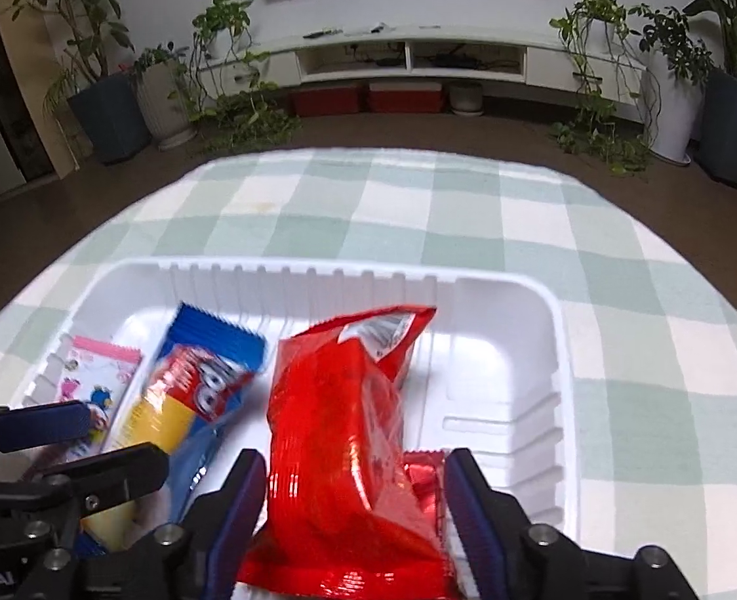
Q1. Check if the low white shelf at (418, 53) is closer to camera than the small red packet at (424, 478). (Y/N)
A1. N

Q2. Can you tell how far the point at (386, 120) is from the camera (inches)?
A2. About 68.7 inches

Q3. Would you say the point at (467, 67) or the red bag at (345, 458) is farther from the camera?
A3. The point at (467, 67)

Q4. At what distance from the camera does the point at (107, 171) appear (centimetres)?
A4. About 190.7 centimetres

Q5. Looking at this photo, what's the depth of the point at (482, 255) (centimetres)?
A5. About 24.8 centimetres

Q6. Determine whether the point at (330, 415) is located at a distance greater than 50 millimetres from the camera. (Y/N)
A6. Y

